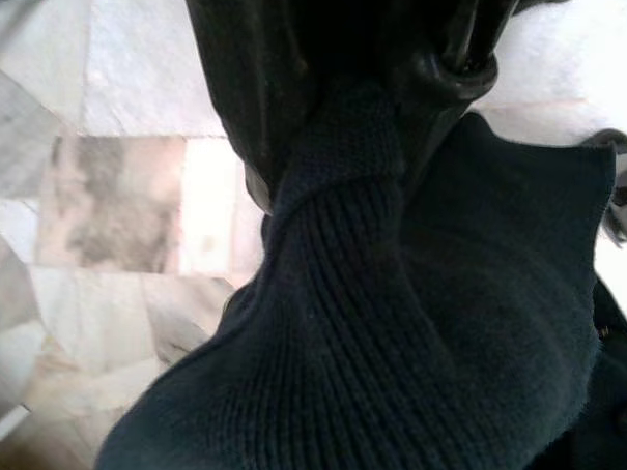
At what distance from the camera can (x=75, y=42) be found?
30.79 inches

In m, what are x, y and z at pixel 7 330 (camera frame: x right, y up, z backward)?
(-0.788, -0.247, -1.043)

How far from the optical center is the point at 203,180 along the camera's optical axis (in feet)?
2.719

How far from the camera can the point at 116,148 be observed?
32.92 inches

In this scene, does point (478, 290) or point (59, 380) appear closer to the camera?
point (478, 290)

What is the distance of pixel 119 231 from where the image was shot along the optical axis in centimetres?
89.9

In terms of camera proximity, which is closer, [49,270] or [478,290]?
[478,290]

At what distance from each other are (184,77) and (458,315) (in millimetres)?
809

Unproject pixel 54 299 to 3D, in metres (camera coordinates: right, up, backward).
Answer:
(-0.630, -0.157, -0.988)

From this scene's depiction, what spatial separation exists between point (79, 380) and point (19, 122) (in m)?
0.650

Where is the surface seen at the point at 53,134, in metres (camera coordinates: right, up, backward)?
(-0.542, 0.211, -0.852)

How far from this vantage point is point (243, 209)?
0.838m

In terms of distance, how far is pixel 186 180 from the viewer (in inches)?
32.85

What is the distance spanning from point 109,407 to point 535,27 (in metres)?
1.255

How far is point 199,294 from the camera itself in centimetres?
92.1

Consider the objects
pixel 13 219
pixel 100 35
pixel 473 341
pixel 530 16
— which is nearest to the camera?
pixel 473 341

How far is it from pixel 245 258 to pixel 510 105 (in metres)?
0.569

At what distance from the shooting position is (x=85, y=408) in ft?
3.580

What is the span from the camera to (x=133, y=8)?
74.4 cm

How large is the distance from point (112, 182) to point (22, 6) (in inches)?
14.08

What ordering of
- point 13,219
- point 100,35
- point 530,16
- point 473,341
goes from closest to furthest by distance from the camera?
point 473,341 < point 530,16 < point 100,35 < point 13,219

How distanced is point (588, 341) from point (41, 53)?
3.286 ft
